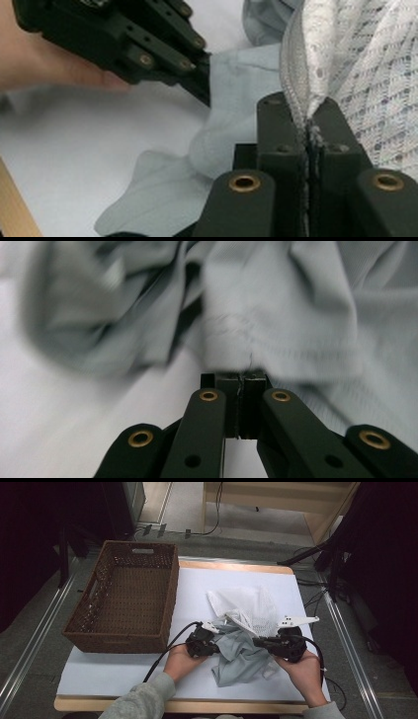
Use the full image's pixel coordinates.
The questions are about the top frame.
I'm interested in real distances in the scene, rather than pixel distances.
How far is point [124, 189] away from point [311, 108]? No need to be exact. Approx. 18 centimetres
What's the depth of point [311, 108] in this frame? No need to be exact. Approx. 9 centimetres
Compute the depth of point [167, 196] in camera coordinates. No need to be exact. Approx. 24 centimetres
